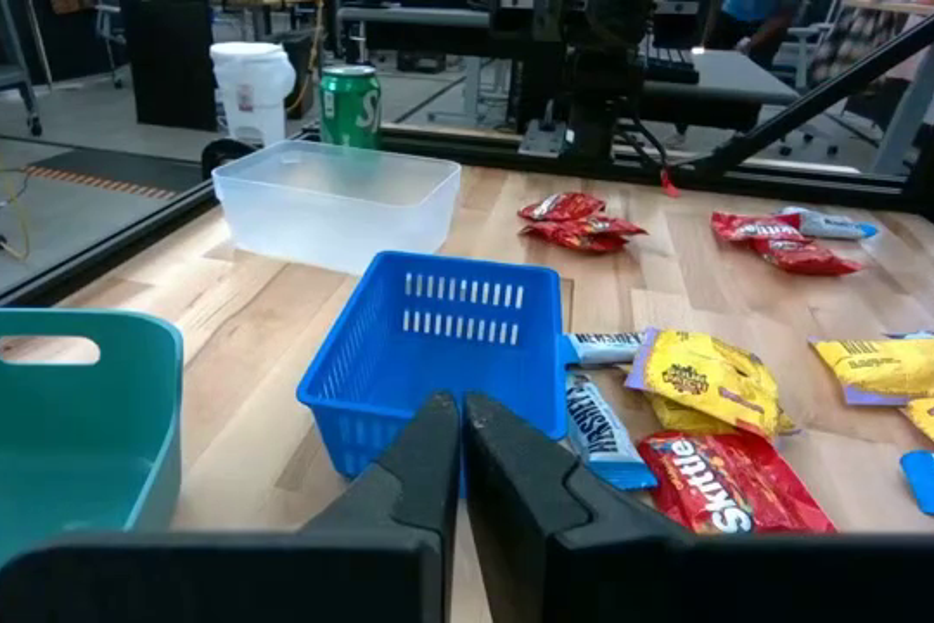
<question>What forward distance along the tool axis separates the fingertips from the blue basket near (448, 322)?
[A] 410 millimetres
[B] 145 millimetres
[C] 86 millimetres
[D] 244 millimetres</question>
<answer>D</answer>
<question>Suppose you drive the end effector forward by 100 millimetres. Would you still come up short of the yellow candy near (886, 366)?
[A] No
[B] Yes</question>
<answer>B</answer>
<question>How far apart sideways are the gripper tips and the yellow candy near (886, 366), and in what direction?
[A] right: 273 millimetres
[B] left: 273 millimetres</question>
<answer>A</answer>
<question>aim check on the blue basket near (448, 322), tolerance 50 millimetres
[A] No
[B] Yes</question>
<answer>A</answer>
